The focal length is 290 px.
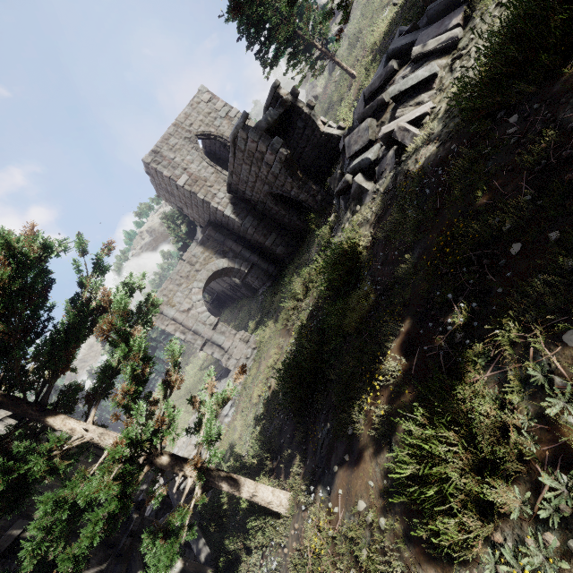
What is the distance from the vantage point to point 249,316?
23547 millimetres

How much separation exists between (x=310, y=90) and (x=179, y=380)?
7658 cm

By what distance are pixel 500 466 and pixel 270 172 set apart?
1237cm

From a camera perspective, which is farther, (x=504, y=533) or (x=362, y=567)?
(x=362, y=567)

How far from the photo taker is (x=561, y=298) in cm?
229

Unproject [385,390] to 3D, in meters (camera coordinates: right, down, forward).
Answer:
(1.30, 1.37, 3.77)

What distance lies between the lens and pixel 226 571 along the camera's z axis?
682 centimetres

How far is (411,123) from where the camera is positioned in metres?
6.46

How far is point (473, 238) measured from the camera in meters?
3.57

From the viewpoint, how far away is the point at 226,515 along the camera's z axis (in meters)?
9.77

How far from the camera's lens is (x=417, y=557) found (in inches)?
102

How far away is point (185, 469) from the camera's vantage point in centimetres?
525

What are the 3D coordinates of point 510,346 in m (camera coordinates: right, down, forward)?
(2.04, 0.54, 2.61)

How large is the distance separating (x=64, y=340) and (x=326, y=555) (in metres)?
5.41

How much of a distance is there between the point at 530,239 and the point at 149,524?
14517mm

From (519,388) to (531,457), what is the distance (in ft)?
1.71

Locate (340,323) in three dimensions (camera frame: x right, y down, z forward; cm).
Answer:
(121, 83, 639)

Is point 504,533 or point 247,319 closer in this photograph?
point 504,533

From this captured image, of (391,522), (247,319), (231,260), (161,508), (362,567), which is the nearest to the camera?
(391,522)

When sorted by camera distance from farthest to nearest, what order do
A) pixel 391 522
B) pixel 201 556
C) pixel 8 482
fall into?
1. pixel 201 556
2. pixel 8 482
3. pixel 391 522

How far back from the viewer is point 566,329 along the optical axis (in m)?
2.25

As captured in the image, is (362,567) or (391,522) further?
(362,567)

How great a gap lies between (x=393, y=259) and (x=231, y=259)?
1431 centimetres
